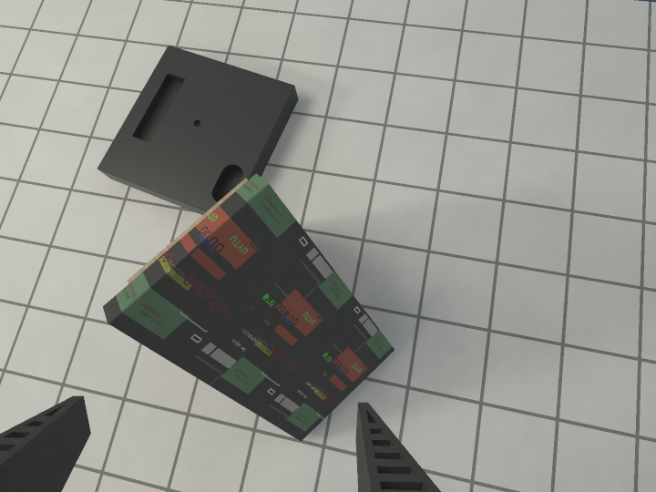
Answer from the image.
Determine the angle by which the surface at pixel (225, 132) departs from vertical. approximately 90°
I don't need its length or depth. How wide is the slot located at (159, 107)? approximately 19 millimeters
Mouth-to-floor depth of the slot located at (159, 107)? approximately 9 millimeters
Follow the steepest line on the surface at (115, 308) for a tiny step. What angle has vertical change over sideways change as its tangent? approximately 32°
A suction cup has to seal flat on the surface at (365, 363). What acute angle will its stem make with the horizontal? approximately 32°
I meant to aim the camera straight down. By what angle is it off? approximately 16°
